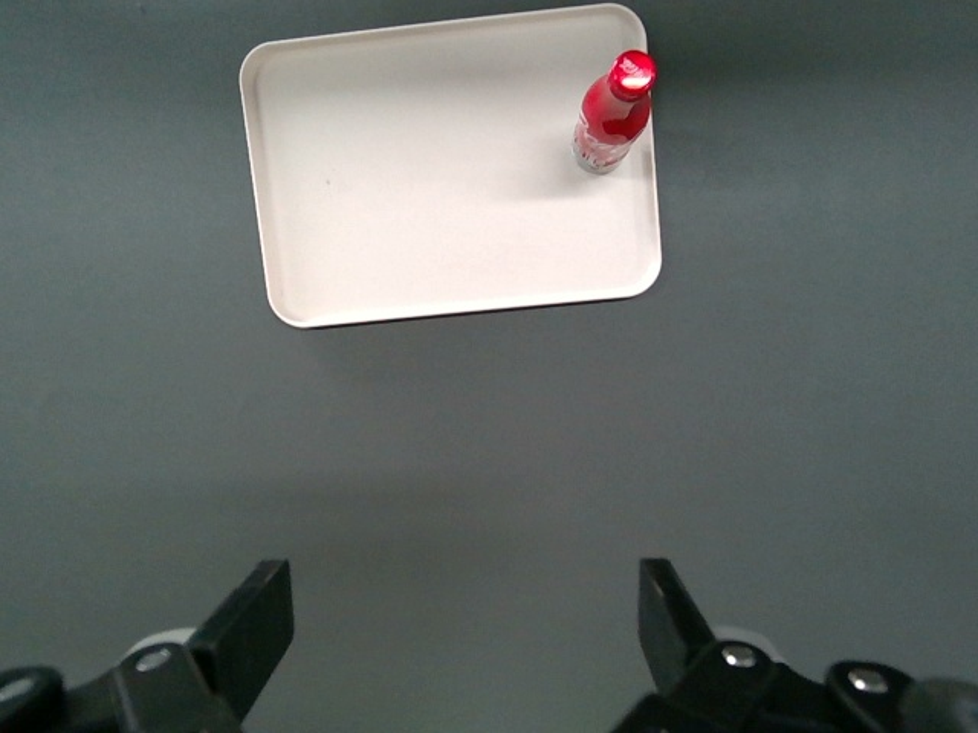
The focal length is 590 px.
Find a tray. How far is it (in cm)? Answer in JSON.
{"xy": [428, 184], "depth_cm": 53.5}
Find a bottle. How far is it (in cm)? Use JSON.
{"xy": [610, 113], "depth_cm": 41.4}
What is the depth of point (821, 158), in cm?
52.2
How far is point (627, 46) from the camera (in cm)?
51.7
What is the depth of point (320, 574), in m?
0.573
